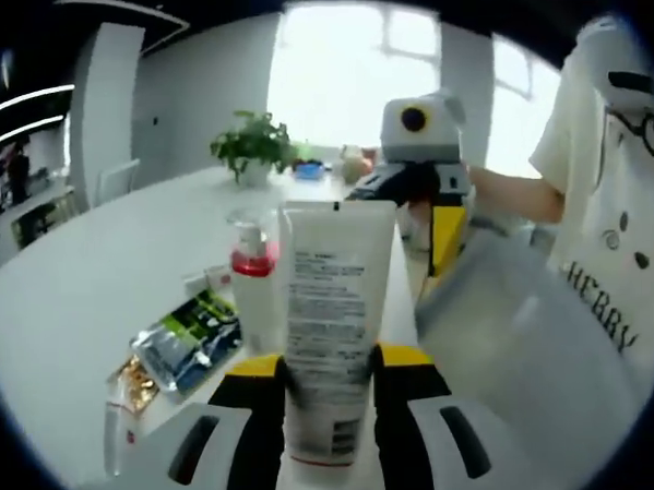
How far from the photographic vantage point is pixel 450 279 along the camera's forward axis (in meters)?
0.299

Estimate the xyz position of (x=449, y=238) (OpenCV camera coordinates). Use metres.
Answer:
(0.075, -0.004, 0.129)

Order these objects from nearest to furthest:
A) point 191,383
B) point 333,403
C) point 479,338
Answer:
point 333,403, point 191,383, point 479,338

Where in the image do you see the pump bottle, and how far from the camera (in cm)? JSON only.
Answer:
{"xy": [252, 291], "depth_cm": 19.3}

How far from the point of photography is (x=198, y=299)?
0.302 metres

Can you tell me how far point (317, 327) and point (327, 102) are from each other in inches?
97.99

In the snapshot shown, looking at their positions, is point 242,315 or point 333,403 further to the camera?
point 242,315

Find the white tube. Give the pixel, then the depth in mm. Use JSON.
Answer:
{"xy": [328, 327], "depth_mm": 100}

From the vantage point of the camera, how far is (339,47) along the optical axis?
1786 millimetres

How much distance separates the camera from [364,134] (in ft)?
7.143

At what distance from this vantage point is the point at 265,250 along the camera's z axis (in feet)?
0.627

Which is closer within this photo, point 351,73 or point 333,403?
point 333,403

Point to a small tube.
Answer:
(117,433)

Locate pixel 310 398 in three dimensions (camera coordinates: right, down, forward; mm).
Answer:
(-8, 76, 97)

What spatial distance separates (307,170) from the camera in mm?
1210

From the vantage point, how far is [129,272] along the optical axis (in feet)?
1.079

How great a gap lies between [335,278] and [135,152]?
3971mm

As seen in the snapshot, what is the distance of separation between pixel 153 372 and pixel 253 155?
859 mm

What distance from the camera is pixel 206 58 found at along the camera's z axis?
1.885m

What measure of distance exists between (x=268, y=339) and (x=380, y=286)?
0.570 feet
